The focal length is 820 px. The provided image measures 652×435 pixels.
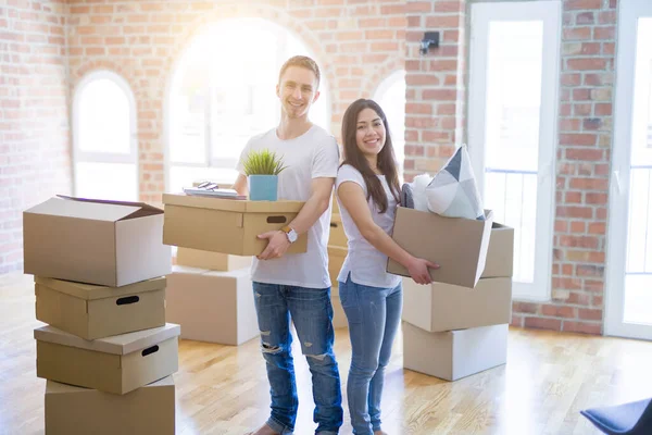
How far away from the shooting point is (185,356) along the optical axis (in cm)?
439

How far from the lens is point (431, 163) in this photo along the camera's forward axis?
195 inches

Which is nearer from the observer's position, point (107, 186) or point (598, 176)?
point (598, 176)

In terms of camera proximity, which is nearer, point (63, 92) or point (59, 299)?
point (59, 299)

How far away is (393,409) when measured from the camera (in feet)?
12.0

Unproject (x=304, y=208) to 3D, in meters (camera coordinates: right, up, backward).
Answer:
(-0.08, 0.03, -2.92)

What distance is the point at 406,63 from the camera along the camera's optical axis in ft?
16.1

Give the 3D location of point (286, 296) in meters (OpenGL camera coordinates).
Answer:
(-0.15, -0.29, -3.04)

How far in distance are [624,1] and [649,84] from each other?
0.48 m

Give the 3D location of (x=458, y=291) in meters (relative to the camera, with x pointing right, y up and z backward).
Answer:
(0.65, -0.36, -3.99)

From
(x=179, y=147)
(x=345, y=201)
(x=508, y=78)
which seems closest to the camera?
(x=345, y=201)

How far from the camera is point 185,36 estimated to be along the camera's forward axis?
6.41m

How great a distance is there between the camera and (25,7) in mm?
6387

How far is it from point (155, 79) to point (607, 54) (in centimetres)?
356

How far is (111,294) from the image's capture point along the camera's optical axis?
3031mm

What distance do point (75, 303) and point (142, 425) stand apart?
1.76 feet

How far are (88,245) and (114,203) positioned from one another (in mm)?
222

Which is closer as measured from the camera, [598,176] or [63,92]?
[598,176]

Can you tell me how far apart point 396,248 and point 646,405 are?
97 cm

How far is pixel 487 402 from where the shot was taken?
147 inches

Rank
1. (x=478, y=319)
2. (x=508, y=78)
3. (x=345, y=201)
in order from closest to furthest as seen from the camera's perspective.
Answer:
(x=345, y=201), (x=478, y=319), (x=508, y=78)

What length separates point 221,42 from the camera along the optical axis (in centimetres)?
655

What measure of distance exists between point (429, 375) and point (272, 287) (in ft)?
4.61
